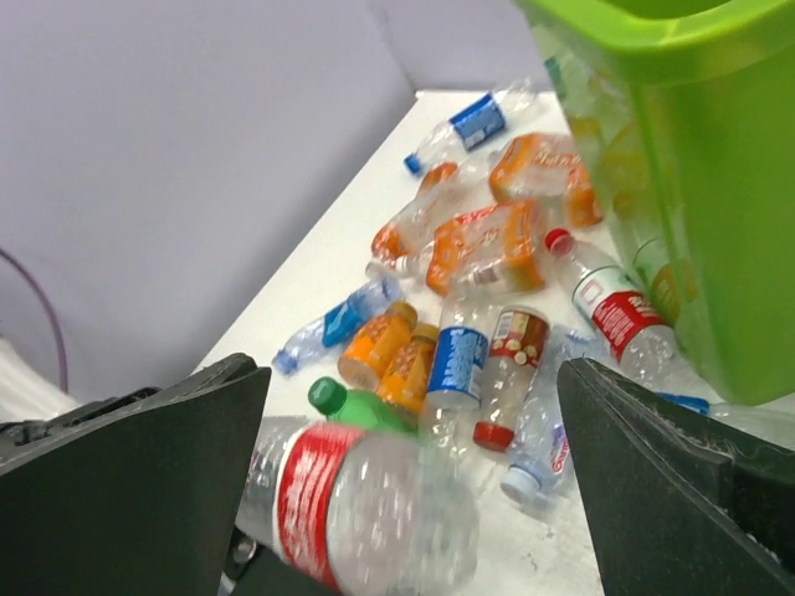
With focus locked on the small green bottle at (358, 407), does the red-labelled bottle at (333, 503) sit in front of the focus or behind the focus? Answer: In front of the focus.
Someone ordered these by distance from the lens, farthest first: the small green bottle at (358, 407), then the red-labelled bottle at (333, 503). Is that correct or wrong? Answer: Correct.
